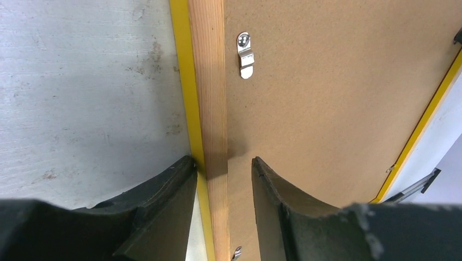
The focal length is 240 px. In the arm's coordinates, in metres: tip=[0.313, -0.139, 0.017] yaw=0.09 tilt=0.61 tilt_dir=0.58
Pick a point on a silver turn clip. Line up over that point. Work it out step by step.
Silver turn clip: at (245, 54)
Going straight down, the gripper lands at: (221, 160)
Offset right in the picture ≈ 0.018 m
Offset up in the picture ≈ 0.063 m
Picture right, in the arm's axes = (cos(yaw), sin(yaw)) = (cos(0.09), sin(0.09)) = (0.996, 0.090)
Picture up, in the arm's axes = (-sin(yaw), cos(yaw)) = (-0.090, 0.996)
Move = offset right * picture right + offset up * picture up = 0.018 * (0.996, 0.090) + 0.063 * (-0.090, 0.996) = (0.012, 0.064) m
New position = tip + move = (0.313, -0.139) + (0.012, 0.064) = (0.325, -0.075) m
Distance to move = sqrt(0.012^2 + 0.064^2) = 0.065 m
Lined up before moving (within 0.02 m)? 0.065 >= 0.02, so no
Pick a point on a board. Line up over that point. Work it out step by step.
Board: at (327, 98)
Going straight down, the gripper lands at: (221, 160)
Offset right in the picture ≈ 0.098 m
Offset up in the picture ≈ 0.016 m
Picture right, in the arm's axes = (cos(yaw), sin(yaw)) = (cos(0.09), sin(0.09)) = (0.996, 0.090)
Picture up, in the arm's axes = (-sin(yaw), cos(yaw)) = (-0.090, 0.996)
Move = offset right * picture right + offset up * picture up = 0.098 * (0.996, 0.090) + 0.016 * (-0.090, 0.996) = (0.096, 0.025) m
New position = tip + move = (0.313, -0.139) + (0.096, 0.025) = (0.409, -0.114) m
Distance to move = sqrt(0.096^2 + 0.025^2) = 0.099 m
Lined up before moving (within 0.02 m)? 0.099 >= 0.02, so no
